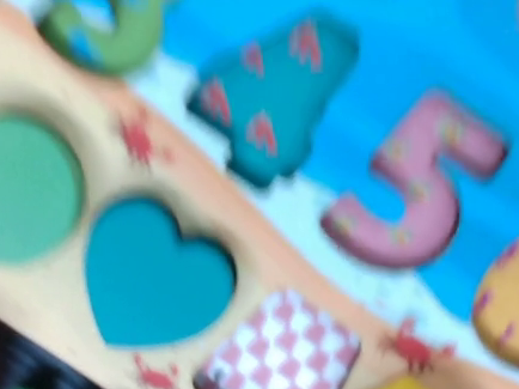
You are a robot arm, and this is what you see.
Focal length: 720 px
(1) To place the teal heart at the horizontal centre of the image, should we move it left or right? Answer in JSON.
Solution: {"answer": "right"}
(2) The green circle doesn't move. Which direction in the frame, up or down, does the teal heart have to travel to reach it? Answer in JSON.
Solution: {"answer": "up"}
(3) What horizontal direction, left or right, takes the green circle to the teal heart in this picture? Answer in JSON.
Solution: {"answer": "right"}
(4) Would the gripper, opening to 70 millimetres, be too small for the teal heart? Answer in JSON.
Solution: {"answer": false}
